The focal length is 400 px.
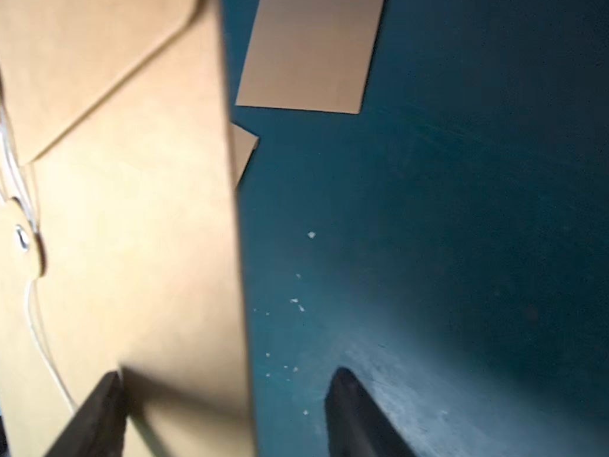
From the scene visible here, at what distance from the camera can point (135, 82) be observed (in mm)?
60

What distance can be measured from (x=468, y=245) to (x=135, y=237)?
26.9 centimetres

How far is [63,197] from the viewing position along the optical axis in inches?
3.51

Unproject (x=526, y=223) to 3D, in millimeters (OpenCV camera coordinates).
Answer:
(134, -6, 287)

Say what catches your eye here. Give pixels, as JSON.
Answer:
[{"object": "string", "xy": [11, 161]}]

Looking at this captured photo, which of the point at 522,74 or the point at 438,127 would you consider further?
the point at 438,127

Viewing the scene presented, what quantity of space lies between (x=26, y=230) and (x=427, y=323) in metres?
0.27

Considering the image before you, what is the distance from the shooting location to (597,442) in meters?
0.26

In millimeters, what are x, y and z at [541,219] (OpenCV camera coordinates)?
(141, -8, 282)

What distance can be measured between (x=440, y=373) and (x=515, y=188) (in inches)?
4.93

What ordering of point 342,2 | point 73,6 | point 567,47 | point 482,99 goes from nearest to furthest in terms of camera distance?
point 73,6, point 567,47, point 482,99, point 342,2

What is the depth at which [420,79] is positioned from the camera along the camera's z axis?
335 millimetres

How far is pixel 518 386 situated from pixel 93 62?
0.30 meters

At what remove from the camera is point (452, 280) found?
310 millimetres

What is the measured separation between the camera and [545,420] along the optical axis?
0.28 meters

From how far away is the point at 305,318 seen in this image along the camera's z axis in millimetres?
380

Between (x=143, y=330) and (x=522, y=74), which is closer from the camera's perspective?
(x=143, y=330)

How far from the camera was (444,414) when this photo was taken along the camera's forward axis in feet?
1.01
